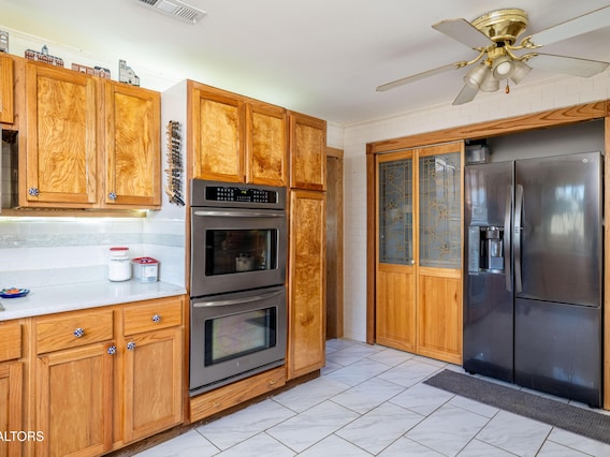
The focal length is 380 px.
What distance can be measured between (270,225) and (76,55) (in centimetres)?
177

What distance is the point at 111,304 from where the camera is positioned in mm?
2097

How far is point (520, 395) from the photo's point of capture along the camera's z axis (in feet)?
10.1

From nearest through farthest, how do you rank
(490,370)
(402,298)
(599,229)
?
(599,229) → (490,370) → (402,298)

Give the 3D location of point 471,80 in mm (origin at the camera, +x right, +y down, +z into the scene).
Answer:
(943, -837, 2211)

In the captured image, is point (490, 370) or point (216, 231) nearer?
point (216, 231)

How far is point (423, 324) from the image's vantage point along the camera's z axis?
3.96 m

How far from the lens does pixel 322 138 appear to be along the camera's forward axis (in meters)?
3.31

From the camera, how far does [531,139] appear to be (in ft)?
12.6

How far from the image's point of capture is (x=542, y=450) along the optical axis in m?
2.35

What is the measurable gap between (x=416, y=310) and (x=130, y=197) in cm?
295

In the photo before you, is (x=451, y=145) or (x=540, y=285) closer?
(x=540, y=285)

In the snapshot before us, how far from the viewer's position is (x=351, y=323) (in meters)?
4.55

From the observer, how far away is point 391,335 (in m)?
4.21

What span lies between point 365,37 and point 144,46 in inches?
57.2

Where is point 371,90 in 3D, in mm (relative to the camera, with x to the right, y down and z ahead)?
(576, -1211, 3395)

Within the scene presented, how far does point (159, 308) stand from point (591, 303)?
303 centimetres

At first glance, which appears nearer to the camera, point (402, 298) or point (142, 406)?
point (142, 406)

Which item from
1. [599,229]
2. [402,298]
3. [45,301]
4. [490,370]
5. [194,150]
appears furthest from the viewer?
[402,298]

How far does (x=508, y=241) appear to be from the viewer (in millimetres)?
3273

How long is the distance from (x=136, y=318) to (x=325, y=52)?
82.6 inches

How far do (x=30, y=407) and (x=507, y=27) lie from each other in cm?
320

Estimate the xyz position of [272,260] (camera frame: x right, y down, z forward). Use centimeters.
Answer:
(-25, 24, 290)
